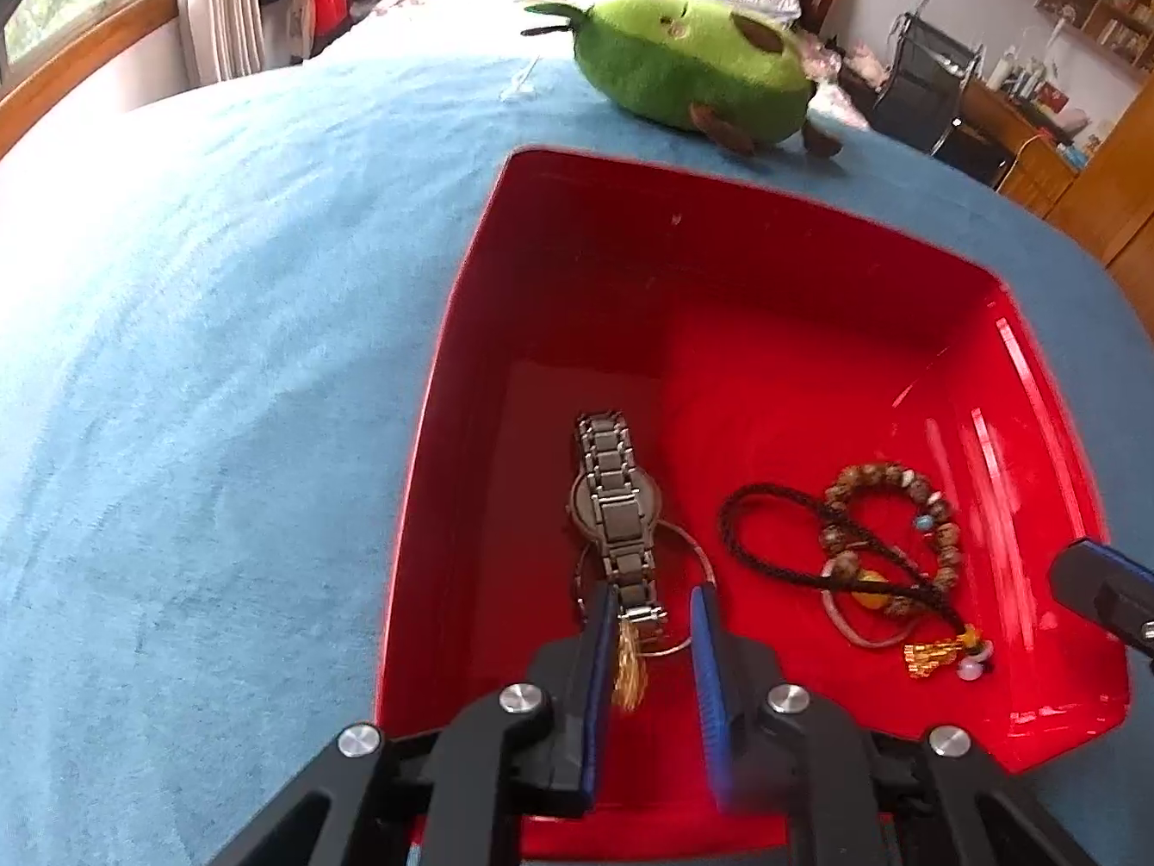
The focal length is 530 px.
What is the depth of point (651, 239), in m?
0.22
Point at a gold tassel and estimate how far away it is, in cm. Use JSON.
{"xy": [939, 654], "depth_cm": 19.0}
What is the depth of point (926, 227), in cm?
36.3
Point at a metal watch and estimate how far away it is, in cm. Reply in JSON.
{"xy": [613, 500], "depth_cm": 17.8}
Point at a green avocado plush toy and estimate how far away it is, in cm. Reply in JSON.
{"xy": [695, 79], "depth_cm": 29.0}
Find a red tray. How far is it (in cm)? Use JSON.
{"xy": [445, 388], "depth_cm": 13.7}
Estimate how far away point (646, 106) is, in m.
0.32
